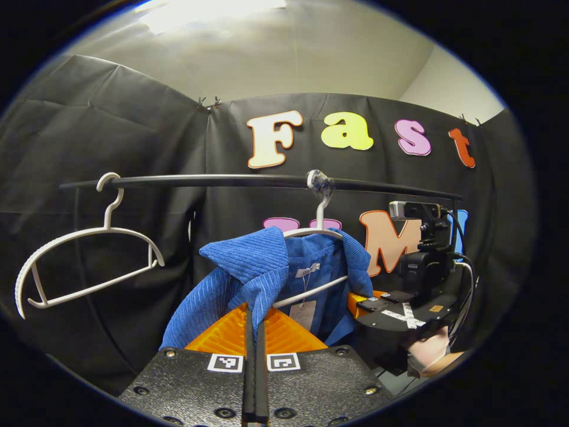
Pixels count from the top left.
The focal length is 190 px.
### From the camera's viewpoint, is the spot at pixel (176, 195) closer in than the spot at pixel (257, 282)?
No.

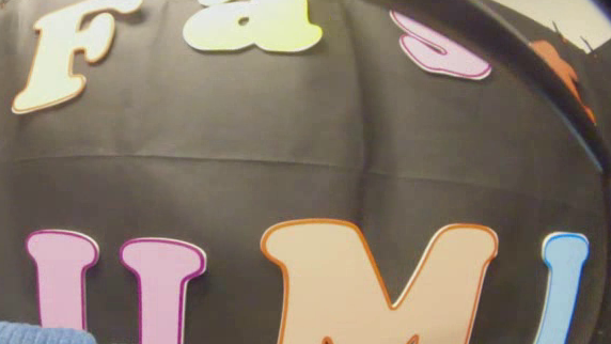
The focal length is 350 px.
### From the camera's viewpoint, is the spot at pixel (152, 303) closer in than the spot at pixel (332, 111)?
Yes.

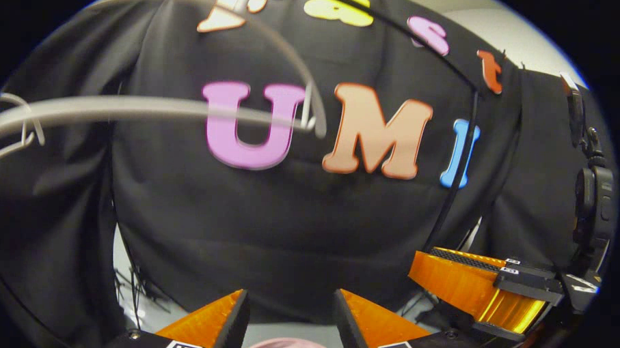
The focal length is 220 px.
### From the camera's viewpoint, is the spot at pixel (290, 187) closer in than the spot at pixel (355, 285)?
Yes.

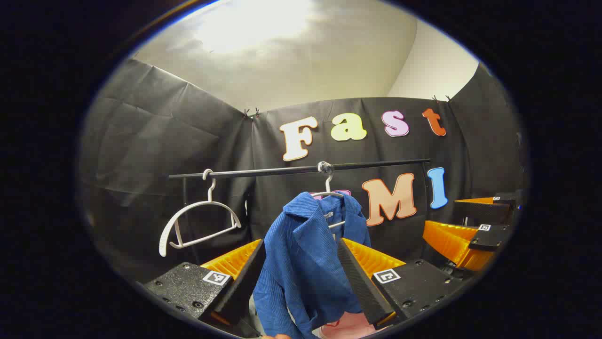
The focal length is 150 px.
### From the camera's viewpoint, is the spot at pixel (379, 144) closer in than the spot at pixel (358, 227)?
No.

